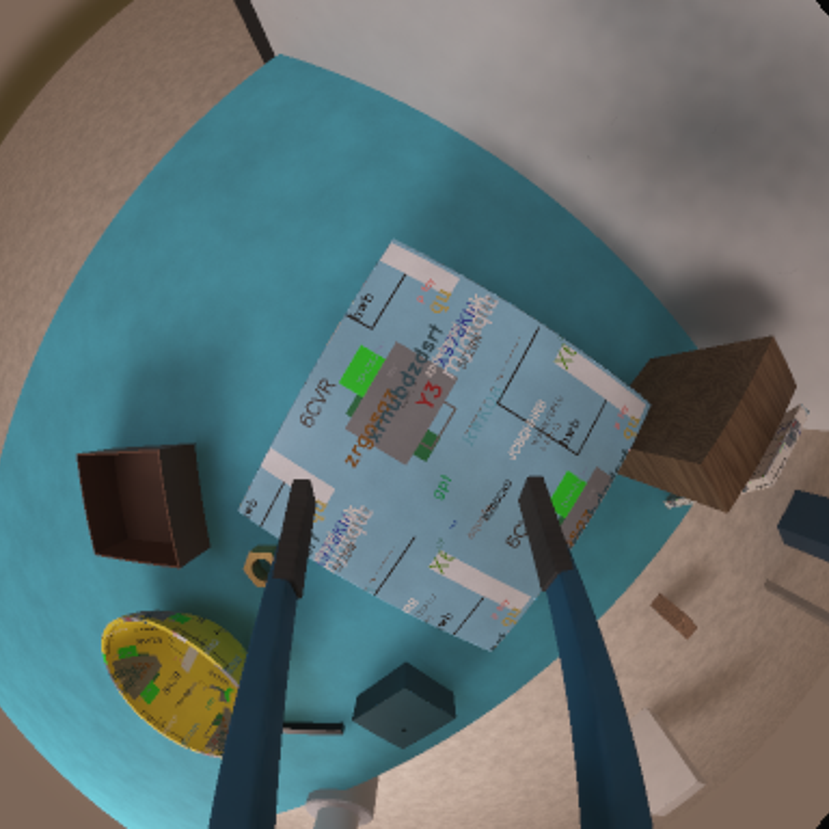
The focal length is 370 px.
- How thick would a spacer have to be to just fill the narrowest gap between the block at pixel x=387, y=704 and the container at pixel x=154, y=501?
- about 20 cm
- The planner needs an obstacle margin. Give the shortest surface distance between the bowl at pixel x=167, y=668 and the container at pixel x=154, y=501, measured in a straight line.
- about 4 cm
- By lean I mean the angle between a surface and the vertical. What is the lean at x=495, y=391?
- about 90 degrees
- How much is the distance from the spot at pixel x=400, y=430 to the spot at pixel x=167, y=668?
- about 37 cm
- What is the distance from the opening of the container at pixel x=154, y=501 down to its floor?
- about 5 cm
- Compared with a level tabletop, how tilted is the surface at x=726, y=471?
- about 0 degrees
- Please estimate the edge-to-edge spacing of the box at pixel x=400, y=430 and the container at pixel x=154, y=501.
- about 8 cm
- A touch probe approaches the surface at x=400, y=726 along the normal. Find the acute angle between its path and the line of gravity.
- about 0 degrees
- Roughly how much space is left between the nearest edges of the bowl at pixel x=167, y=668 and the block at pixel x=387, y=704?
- about 8 cm
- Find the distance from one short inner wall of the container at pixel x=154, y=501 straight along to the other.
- about 10 cm
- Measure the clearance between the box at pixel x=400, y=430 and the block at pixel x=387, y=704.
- about 9 cm
